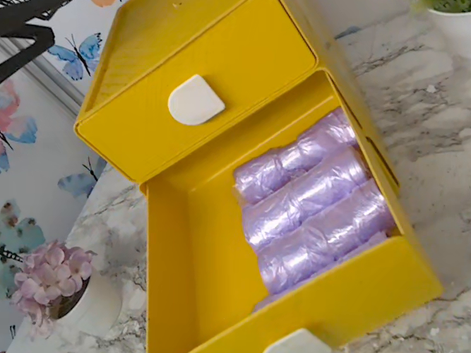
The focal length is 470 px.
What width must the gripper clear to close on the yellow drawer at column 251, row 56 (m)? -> 0.068 m
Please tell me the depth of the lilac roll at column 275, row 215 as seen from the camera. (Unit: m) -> 0.348 m
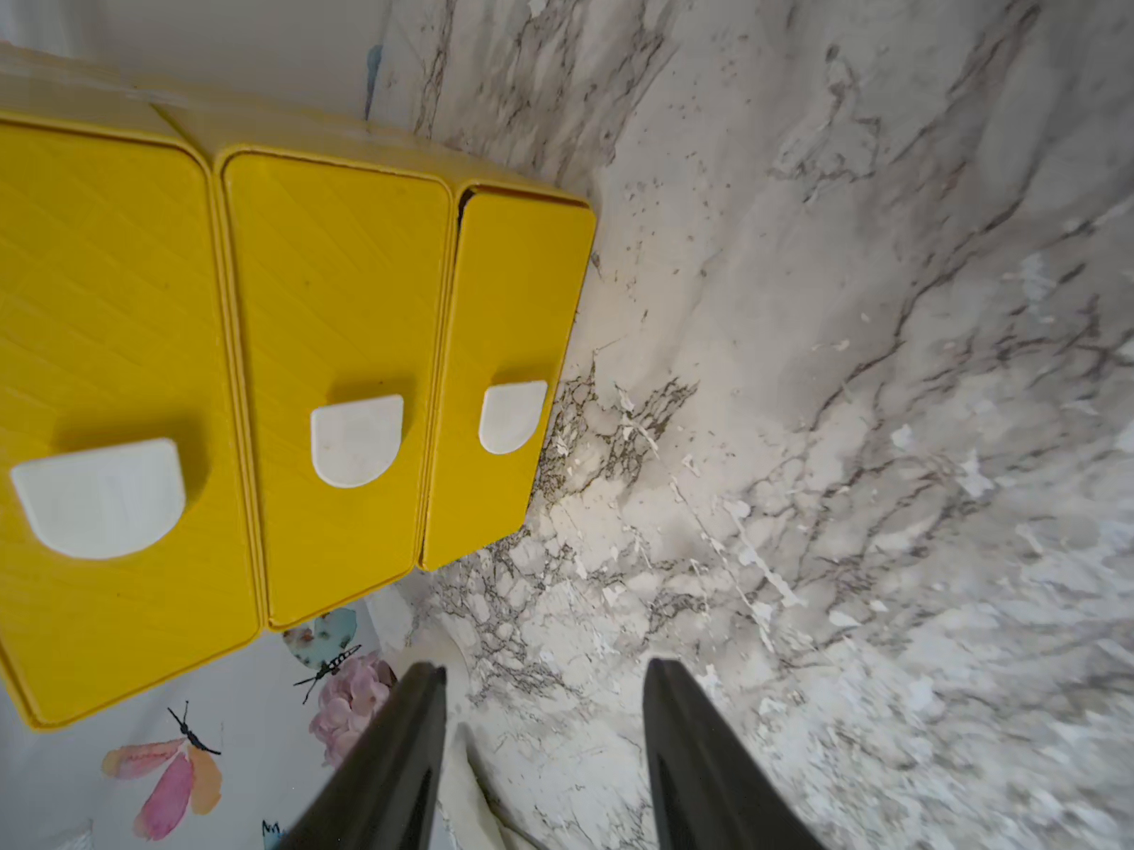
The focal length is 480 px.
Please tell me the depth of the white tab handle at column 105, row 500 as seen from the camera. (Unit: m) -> 0.136 m
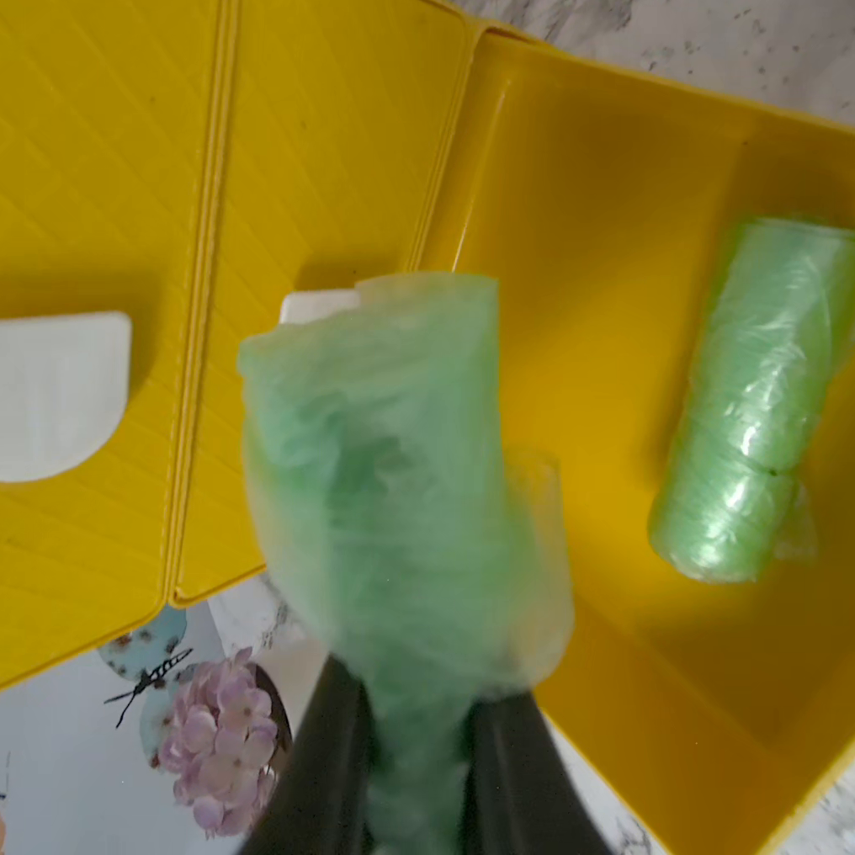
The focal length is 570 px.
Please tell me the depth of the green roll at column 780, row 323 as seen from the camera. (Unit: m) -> 0.150 m
